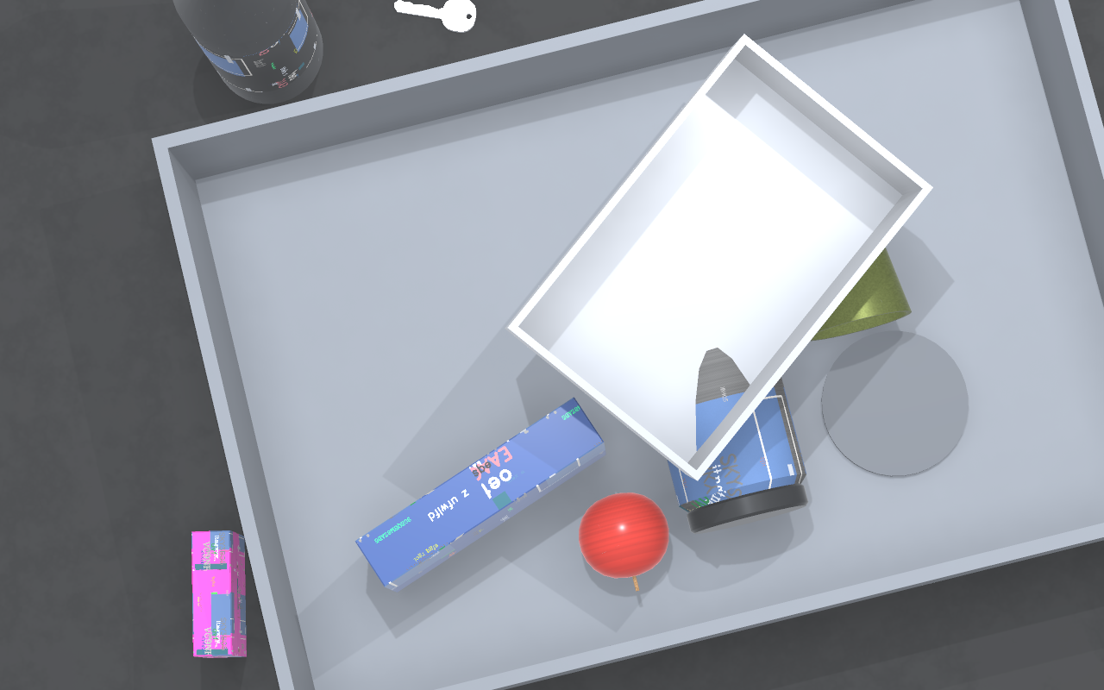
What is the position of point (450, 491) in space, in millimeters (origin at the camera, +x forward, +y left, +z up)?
(1880, 66, -95)

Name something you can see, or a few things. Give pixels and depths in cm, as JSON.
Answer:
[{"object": "key", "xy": [447, 14], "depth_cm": 201.8}, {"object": "box", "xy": [218, 594], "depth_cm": 190.7}]

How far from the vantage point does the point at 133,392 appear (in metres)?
1.996

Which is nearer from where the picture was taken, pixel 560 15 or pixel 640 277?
pixel 640 277

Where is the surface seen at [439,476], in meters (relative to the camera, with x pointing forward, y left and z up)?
(1.979, 0.077, -0.090)

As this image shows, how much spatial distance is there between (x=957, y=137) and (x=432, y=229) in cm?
36.6

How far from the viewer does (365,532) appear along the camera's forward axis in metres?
1.976

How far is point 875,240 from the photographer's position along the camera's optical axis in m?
1.852

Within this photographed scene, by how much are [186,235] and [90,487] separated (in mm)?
212

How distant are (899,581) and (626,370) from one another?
223 millimetres

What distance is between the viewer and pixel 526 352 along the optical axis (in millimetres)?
1987

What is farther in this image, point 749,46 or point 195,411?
point 195,411

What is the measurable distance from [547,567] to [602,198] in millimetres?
256

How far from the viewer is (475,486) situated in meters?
1.880

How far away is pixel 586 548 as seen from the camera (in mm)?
1925

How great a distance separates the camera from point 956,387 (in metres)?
1.971

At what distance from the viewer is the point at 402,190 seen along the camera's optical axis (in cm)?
200.4
